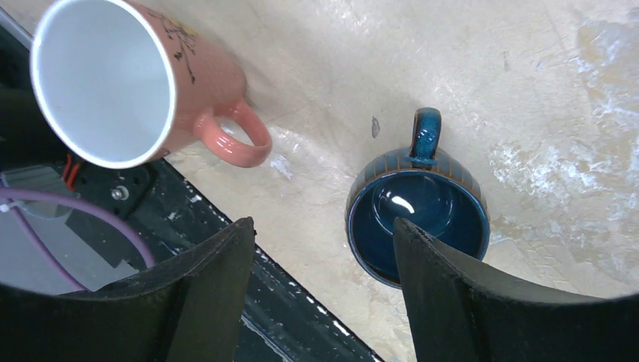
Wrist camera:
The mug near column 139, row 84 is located 16.7 cm from the end effector's fingertips.
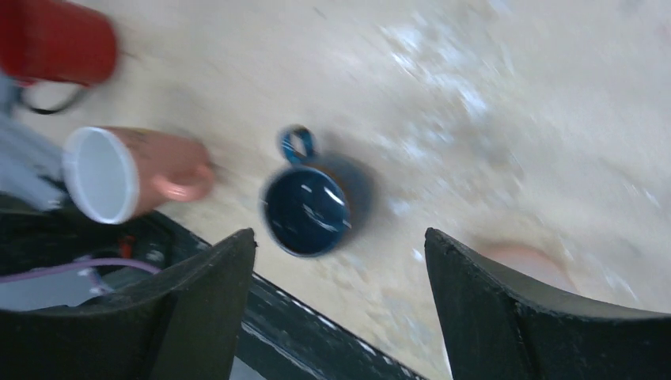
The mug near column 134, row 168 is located 21.1 cm from the end effector's fingertips.
